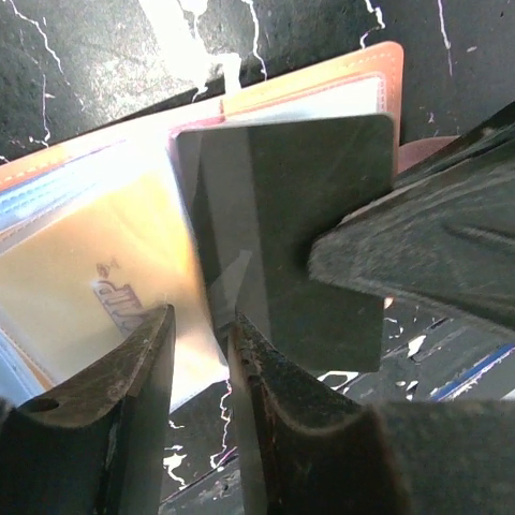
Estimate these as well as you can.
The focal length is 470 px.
**Could you tell me how far to the left or right the yellow-orange credit card @ <71, 269> is from the fingers? Reply in plain English.**
Laterally, the yellow-orange credit card @ <71, 269> lies away from the gripper tips by 0.034 metres to the left.

